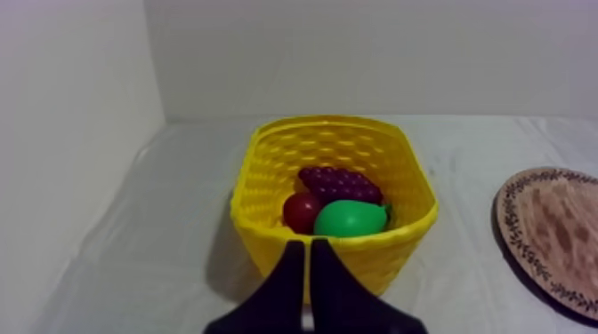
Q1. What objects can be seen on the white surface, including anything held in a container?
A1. Yellow basket, toy-like fruits, round wooden-looking board

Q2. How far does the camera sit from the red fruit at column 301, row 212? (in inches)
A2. 15.4in

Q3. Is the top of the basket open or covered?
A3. Open

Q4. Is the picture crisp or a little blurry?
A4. A little blurry

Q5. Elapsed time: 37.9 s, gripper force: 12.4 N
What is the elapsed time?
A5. 37.9 s

